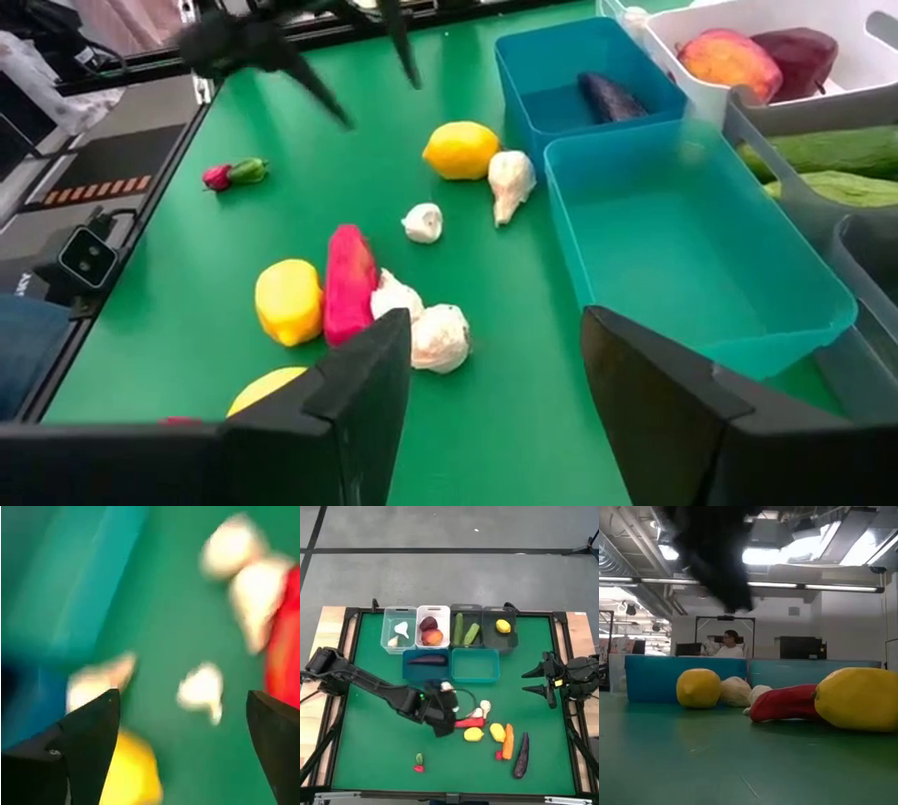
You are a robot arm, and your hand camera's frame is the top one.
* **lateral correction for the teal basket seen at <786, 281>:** right
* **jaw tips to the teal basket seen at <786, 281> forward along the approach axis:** 15.5 cm
